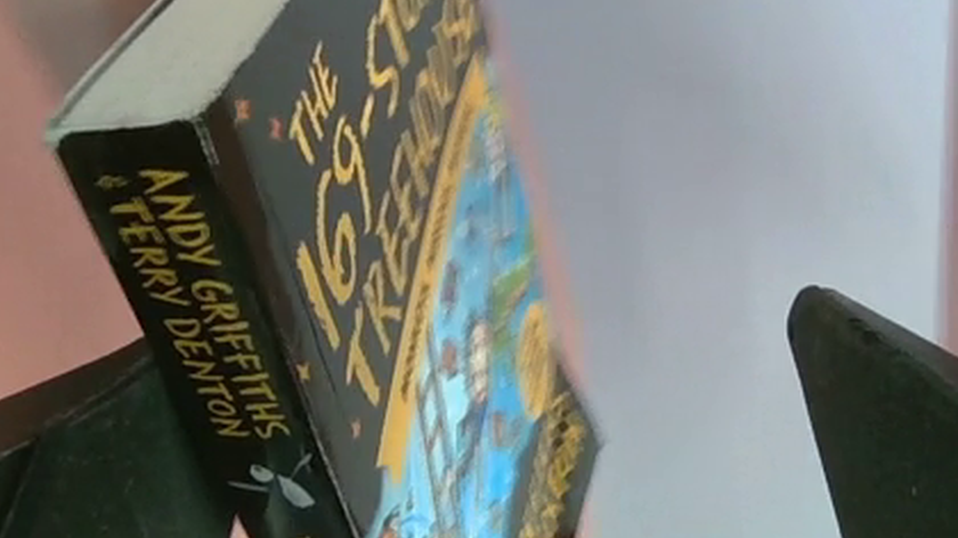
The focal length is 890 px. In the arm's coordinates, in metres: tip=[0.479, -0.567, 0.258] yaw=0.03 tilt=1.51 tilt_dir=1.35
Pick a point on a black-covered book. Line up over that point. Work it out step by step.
Black-covered book: at (286, 151)
Going straight down, the gripper lands at: (432, 322)
Error right in the image ≈ -0.059 m
Error up in the image ≈ 0.002 m
Image right, in the arm's axes = (cos(yaw), sin(yaw)) = (cos(0.03), sin(0.03)) = (1.000, 0.030)
Image up, in the arm's axes = (-sin(yaw), cos(yaw)) = (-0.030, 1.000)
Move = error right × image right + error up × image up = -0.059 × (1.000, 0.030) + 0.002 × (-0.030, 1.000) = (-0.059, 0.000) m
Target = tip + move = (0.479, -0.567) + (-0.059, 0.000) = (0.420, -0.567) m
Distance to move = √((-0.059)² + 0.000²) = 0.059 m
Lined up before moving (within 0.02 m)? 0.059 ≥ 0.02, so no
